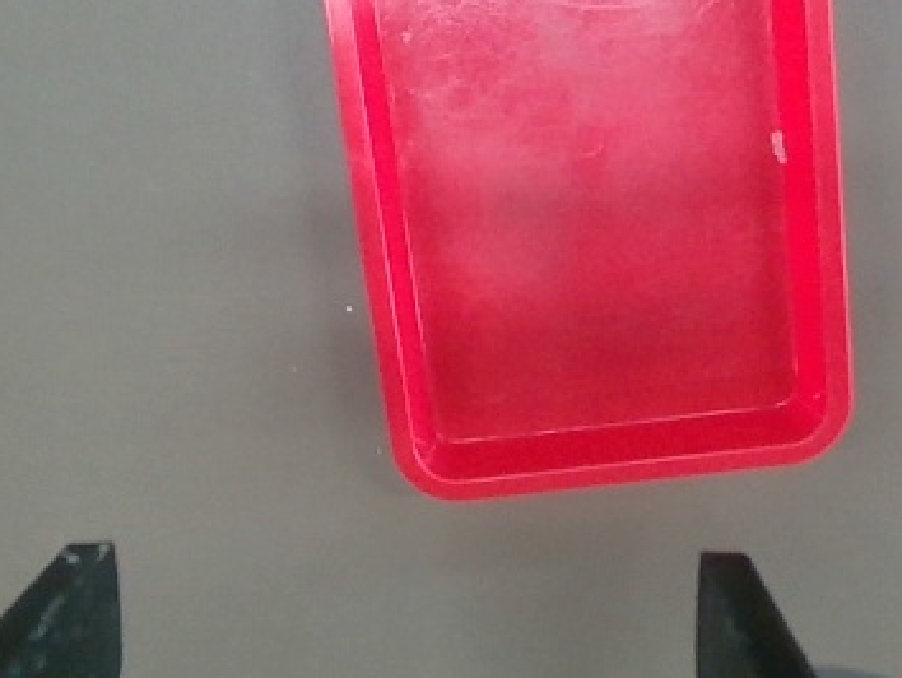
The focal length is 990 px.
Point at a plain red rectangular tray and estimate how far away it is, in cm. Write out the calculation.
Pixel: (587, 70)
Opposite edges: (357, 211), (835, 155)
Span in the image = √((835 - 357)² + (211 - 155)²) = 481 px
Actual span ≈ 26.1 cm
Distance from the camera = focal length × actual span / span in the image = 990 × 26.1 / 481 = 53.7 cm
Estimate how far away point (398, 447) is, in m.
0.56
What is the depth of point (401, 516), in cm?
60.6
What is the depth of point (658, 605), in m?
0.61
